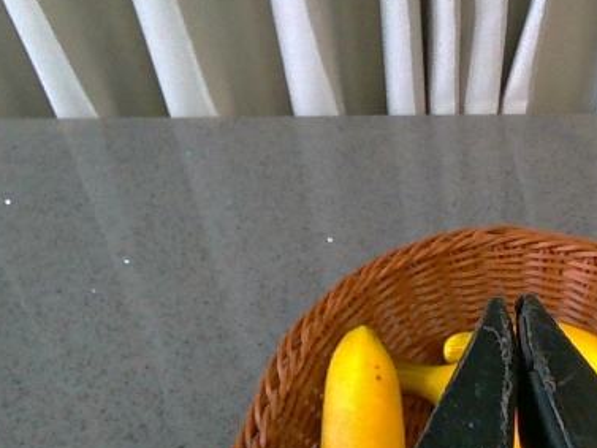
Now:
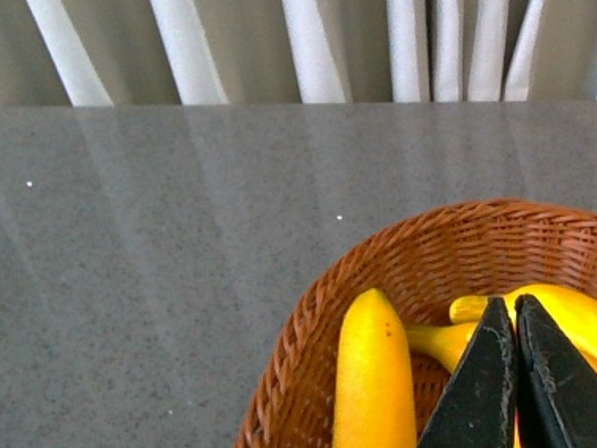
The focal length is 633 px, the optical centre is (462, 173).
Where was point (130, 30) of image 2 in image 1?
[116, 40]
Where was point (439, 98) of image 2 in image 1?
[435, 111]
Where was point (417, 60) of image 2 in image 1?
[412, 72]
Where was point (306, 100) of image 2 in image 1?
[297, 112]
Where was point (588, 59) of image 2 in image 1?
[589, 71]
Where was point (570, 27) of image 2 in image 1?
[571, 38]
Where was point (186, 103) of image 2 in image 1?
[173, 115]
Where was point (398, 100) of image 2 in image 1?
[392, 113]
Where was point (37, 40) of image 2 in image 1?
[19, 49]
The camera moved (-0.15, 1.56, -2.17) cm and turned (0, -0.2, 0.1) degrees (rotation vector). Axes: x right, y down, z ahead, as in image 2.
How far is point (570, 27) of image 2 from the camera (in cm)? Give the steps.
Same point in image 1: (571, 38)
Lens distortion: small
Corrected for the turn = (571, 38) rotated by (0, 0.2, -0.1) degrees = (573, 38)
Parallax in y = 38 - 27 = 11 px
Pixels from centre = 38 - 173 = -135 px
Depth = (focal length · move down - pixels from centre · move ahead) / parallax = (633 · 1.56 - (-135) · (-2.17)) / 11 = (987.48 - 292.95) / 11 = 694.53 / 11 = 63.1 cm
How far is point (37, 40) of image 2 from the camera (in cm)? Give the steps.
Same point in image 1: (19, 49)
Lens distortion: too large to triangulate
Depth ≈ 67.5 cm
